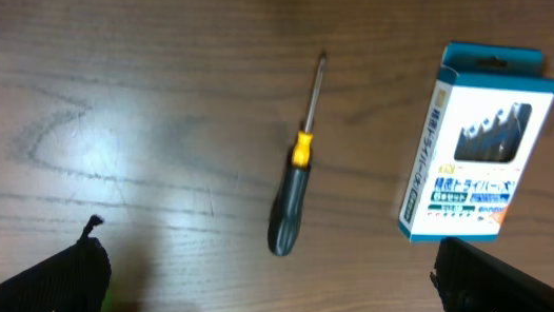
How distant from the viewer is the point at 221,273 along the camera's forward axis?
28.5 cm

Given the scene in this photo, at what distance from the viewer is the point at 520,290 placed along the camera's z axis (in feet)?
0.228

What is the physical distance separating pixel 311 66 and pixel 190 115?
87 mm

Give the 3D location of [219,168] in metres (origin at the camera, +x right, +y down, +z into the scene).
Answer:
(-0.041, 0.009, 0.246)

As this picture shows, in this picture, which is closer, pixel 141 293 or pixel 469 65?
pixel 469 65

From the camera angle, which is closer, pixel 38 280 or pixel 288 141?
pixel 38 280

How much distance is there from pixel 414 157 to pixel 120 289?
0.256 metres

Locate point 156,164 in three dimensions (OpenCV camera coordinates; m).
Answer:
(-0.085, 0.006, 0.238)

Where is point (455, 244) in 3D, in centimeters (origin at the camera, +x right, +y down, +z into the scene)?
(4.7, 2.3, 9.2)

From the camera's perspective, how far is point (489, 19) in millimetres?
227

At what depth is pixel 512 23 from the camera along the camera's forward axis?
9.09 inches

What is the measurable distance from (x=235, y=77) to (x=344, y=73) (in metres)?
0.074

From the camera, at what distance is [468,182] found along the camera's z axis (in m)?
0.253

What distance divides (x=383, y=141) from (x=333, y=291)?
14.5cm

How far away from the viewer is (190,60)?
0.697ft

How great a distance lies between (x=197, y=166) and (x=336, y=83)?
11.3 centimetres

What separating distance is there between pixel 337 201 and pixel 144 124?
15.4 cm

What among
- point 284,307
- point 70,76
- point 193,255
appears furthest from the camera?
point 284,307

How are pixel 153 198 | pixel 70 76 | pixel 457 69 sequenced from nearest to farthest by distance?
pixel 70 76 < pixel 457 69 < pixel 153 198

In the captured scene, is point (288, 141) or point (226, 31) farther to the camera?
point (288, 141)

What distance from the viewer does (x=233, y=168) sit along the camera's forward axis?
247mm

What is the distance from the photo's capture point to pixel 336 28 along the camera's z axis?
0.711ft

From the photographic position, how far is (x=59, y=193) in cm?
23.7
